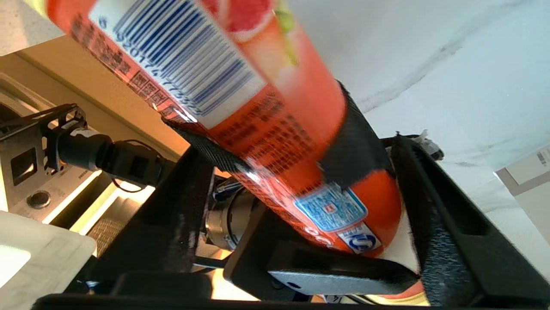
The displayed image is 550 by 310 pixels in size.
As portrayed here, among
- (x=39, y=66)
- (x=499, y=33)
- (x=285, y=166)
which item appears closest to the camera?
(x=285, y=166)

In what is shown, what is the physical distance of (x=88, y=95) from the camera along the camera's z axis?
1.019m

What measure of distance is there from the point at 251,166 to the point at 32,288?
32.9 cm

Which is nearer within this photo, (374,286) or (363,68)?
(374,286)

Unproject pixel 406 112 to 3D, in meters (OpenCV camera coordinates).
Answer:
(0.248, -0.086, 0.524)

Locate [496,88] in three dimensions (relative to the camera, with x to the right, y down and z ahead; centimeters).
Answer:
(37.4, -11.7, 46.5)

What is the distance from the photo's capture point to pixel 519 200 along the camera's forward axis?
507 millimetres

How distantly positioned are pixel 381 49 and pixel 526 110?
0.275 meters

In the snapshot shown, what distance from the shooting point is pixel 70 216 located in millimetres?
1038

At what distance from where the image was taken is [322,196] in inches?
3.79

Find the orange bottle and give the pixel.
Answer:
(275, 128)

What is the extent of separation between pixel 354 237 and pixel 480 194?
0.651 meters

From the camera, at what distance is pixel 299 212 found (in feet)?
0.329

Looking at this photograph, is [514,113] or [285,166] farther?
[514,113]

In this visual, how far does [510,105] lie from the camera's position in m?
0.477

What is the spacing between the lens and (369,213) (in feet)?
0.337

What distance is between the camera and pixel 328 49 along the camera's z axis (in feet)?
1.553

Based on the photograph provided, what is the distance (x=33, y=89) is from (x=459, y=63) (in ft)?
4.178
